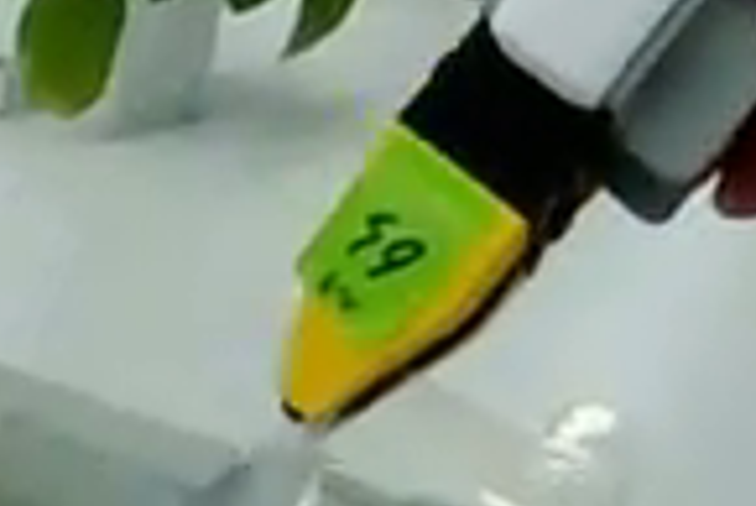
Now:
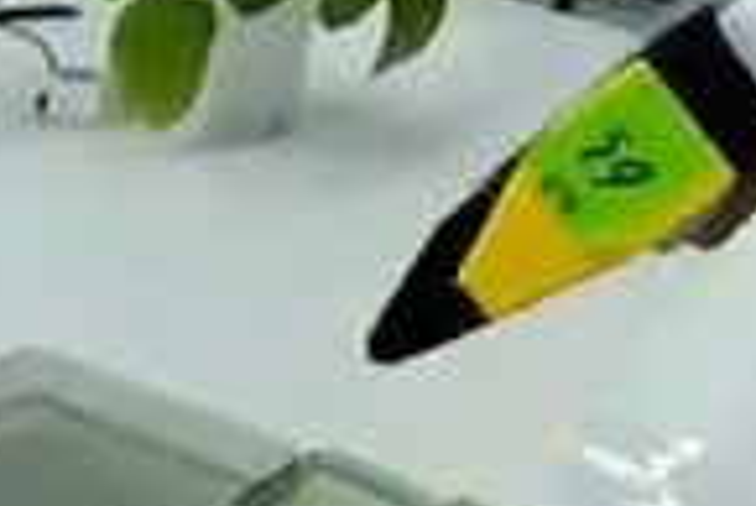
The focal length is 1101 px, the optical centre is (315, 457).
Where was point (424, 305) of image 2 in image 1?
moved
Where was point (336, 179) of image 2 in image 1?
[251, 165]
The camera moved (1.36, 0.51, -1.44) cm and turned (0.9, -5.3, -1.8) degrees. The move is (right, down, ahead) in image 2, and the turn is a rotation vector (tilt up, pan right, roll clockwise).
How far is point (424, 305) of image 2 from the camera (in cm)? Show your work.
Match in image 1: it moved, so can't triangulate
Depth ≈ 19.2 cm
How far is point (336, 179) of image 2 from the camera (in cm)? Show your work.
Match in image 1: (251, 165)
Lens distortion: too large to triangulate
Depth ≈ 69.3 cm
